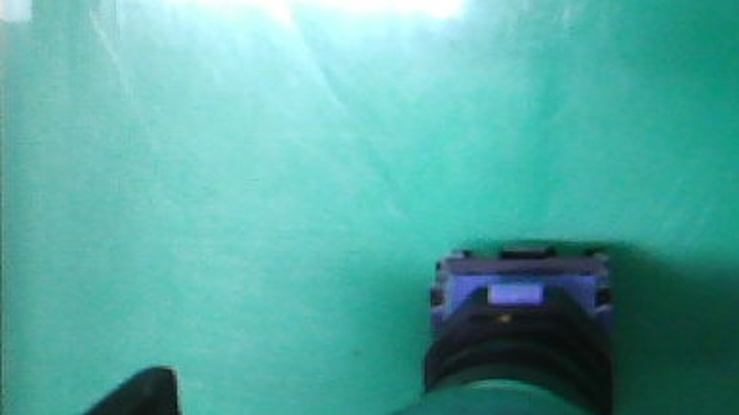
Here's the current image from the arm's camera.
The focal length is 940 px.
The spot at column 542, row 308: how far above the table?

It's 0.028 m up.

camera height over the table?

The camera is at 0.175 m.

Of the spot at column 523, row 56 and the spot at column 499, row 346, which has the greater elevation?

The spot at column 499, row 346 is higher.

